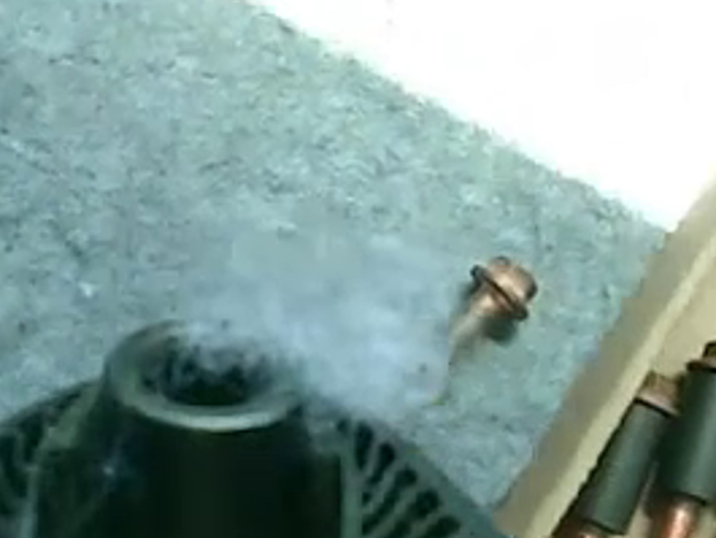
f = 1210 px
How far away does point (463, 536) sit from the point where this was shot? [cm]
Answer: The estimated depth of point (463, 536) from the camera is 10.3 centimeters.
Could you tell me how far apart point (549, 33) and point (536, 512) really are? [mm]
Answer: Measured point to point, point (549, 33) and point (536, 512) are 151 millimeters apart.
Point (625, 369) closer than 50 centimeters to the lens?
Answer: yes
